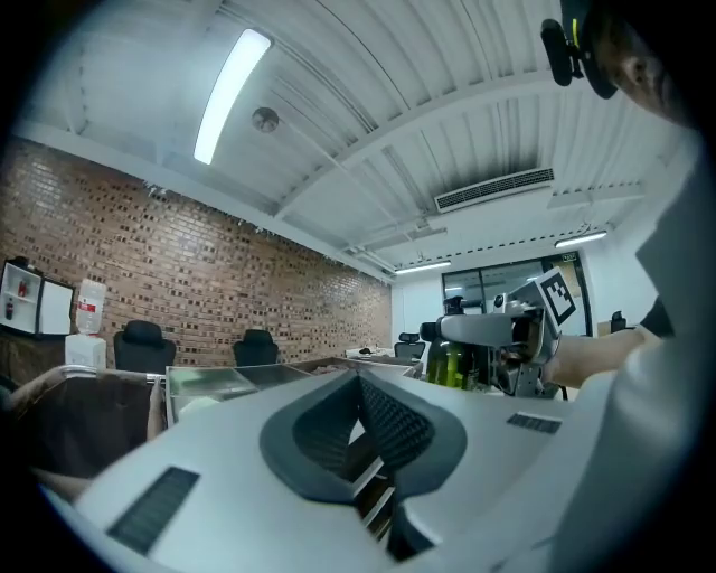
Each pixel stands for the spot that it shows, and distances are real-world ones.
How far off is the point at 379,142 from the point at 251,262?
Answer:
289 centimeters
How far off is the point at 285,161 from the point at 509,242?
Answer:
619 centimeters
How far off is the point at 357,133 from the point at 355,241?
Answer:
282 centimeters
I want to know how far the point at 509,242 is from the camera.
Answer:
426 centimeters
Is it the point at 357,133 or the point at 251,262 that's closer to the camera?
Answer:
the point at 357,133
Need the farther of the point at 379,142 and the point at 355,241 from the camera.
Answer:
the point at 355,241
